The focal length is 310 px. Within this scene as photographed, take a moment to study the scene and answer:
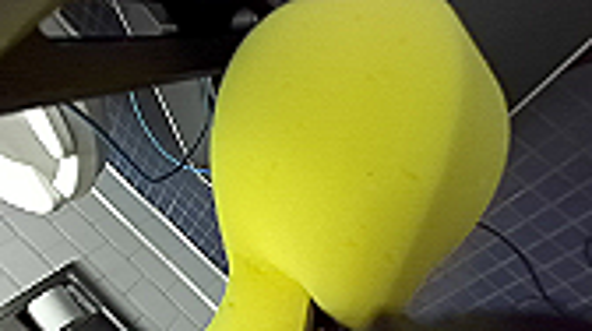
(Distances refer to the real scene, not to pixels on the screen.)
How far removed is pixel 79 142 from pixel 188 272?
0.879 meters

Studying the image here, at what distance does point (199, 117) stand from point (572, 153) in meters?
0.612

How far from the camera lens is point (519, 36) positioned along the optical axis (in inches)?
11.04

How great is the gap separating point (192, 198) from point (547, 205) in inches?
35.42

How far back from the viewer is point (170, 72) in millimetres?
151

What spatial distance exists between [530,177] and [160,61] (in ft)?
2.086

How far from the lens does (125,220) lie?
1.282 m

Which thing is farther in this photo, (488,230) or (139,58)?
(488,230)

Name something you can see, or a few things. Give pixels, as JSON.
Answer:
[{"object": "bright yellow sponge", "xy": [354, 149]}]

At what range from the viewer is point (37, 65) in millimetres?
101

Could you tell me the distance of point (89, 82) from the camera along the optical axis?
4.57 inches

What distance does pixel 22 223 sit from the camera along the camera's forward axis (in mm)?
1086

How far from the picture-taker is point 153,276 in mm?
1163

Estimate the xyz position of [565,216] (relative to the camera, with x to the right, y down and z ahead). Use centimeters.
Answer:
(49.1, 8.5, 53.9)

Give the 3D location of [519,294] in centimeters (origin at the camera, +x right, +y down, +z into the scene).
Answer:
(46.9, 25.4, 61.6)

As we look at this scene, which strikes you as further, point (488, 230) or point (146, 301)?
point (146, 301)

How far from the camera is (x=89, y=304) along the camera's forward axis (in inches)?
38.89

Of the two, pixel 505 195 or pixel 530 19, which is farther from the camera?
pixel 505 195
